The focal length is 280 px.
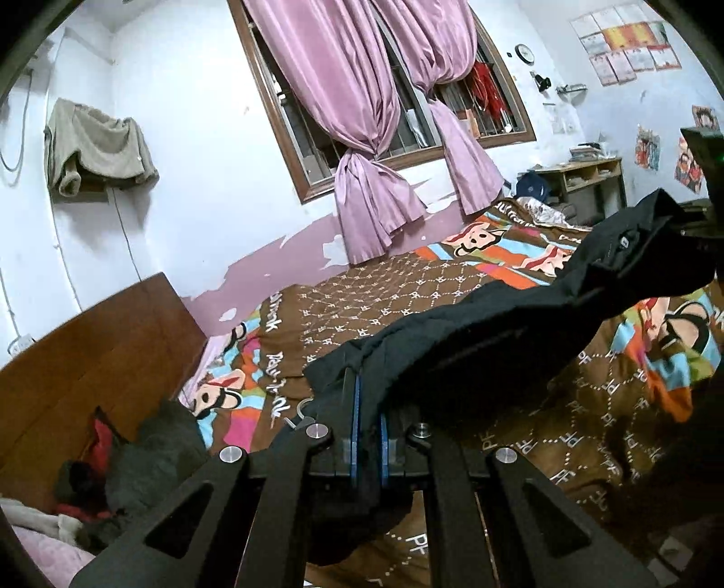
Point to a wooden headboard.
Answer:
[90, 353]

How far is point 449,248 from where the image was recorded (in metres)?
1.316

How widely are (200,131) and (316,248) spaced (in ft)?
3.210

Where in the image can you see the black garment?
[475, 335]

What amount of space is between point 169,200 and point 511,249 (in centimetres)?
176.0

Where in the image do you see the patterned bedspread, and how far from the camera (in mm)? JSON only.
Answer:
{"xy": [407, 290], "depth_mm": 912}

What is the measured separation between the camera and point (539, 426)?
0.327 metres

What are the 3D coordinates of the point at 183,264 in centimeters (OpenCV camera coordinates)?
(-99.7, -22.4, 129.7)

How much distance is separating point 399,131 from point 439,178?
1.241ft

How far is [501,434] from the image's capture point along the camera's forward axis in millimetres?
354

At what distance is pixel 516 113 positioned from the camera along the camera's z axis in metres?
1.445

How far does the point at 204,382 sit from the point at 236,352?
0.686ft

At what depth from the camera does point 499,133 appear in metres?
1.489

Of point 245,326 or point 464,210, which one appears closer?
point 245,326

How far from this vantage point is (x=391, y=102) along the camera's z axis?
121.6 centimetres

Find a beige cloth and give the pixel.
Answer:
[97,145]

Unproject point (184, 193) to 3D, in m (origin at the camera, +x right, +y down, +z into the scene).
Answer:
(-0.970, -0.605, 1.185)

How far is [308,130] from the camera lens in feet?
4.249

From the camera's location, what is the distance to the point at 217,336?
4.667 feet
